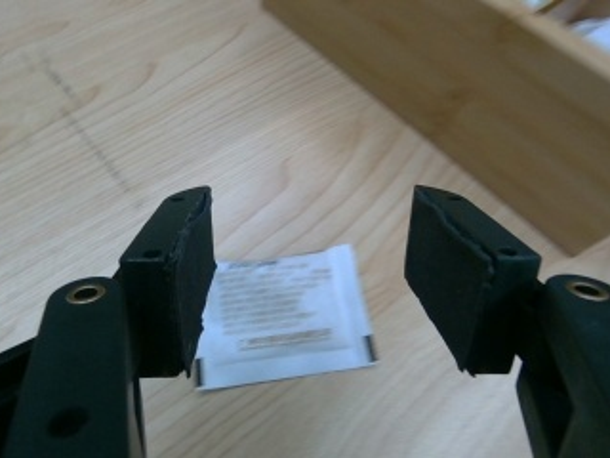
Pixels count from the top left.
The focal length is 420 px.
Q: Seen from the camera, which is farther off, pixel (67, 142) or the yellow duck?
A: Yellow duck not found.
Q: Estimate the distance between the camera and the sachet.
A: 166 mm.
